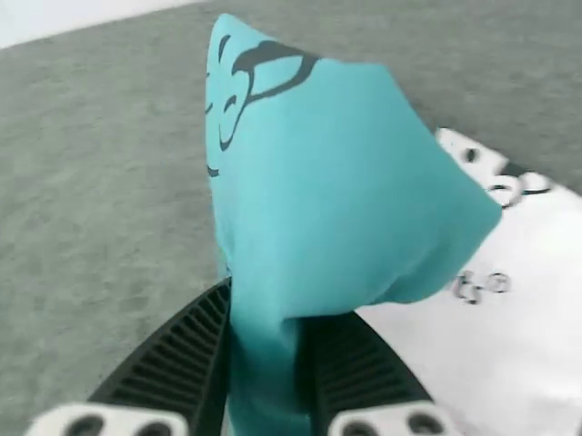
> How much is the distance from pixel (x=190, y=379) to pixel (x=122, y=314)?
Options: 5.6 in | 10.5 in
10.5 in
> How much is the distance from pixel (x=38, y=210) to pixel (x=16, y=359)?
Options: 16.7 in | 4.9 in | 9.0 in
4.9 in
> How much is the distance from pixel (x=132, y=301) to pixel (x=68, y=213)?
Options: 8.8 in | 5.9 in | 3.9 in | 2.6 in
3.9 in
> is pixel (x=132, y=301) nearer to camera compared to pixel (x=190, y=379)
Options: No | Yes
No
